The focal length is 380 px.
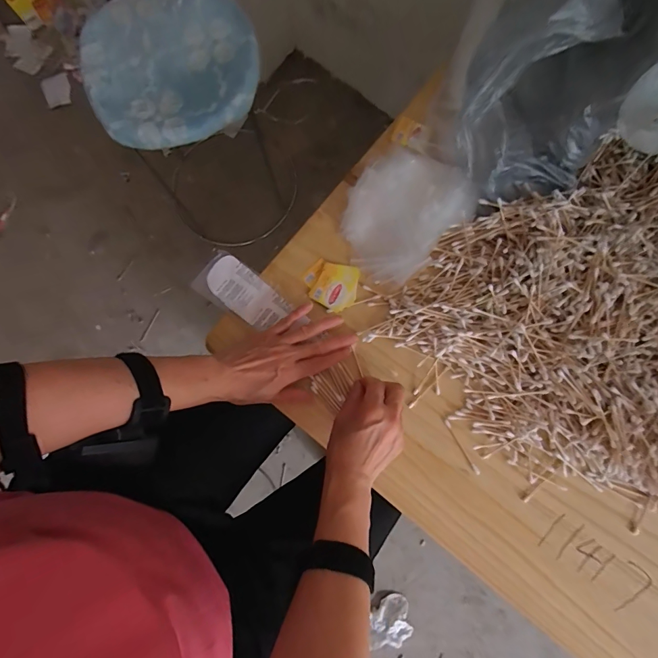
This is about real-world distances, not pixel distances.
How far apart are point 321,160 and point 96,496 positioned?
0.936 m

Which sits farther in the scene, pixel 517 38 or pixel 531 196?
pixel 531 196

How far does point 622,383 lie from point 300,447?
2.248 ft

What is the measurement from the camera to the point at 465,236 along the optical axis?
476 mm

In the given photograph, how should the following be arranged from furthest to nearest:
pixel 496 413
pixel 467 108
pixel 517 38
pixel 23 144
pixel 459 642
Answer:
pixel 23 144, pixel 459 642, pixel 496 413, pixel 467 108, pixel 517 38

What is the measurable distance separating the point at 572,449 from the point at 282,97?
1048mm

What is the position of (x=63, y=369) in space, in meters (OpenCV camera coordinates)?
(-0.213, 0.033, 0.304)

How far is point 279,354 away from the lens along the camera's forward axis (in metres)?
0.434

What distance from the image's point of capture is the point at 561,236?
430mm

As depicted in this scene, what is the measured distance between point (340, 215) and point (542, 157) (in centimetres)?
25.0

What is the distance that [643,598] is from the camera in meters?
0.418

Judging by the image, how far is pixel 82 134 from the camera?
1049 millimetres

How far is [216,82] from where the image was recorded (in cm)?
61.4

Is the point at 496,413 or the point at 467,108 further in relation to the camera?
the point at 496,413

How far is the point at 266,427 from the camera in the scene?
494 mm

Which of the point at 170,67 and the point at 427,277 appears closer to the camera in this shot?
the point at 427,277

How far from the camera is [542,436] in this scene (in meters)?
0.441

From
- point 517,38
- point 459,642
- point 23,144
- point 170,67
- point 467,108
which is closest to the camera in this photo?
point 517,38

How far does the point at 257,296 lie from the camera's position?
48.6 centimetres

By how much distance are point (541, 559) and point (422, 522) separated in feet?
0.447

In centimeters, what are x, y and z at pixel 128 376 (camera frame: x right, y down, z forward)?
(-17.6, 4.2, 33.3)

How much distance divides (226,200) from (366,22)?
0.535 meters

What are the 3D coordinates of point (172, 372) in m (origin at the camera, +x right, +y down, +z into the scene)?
(-0.153, 0.043, 0.370)
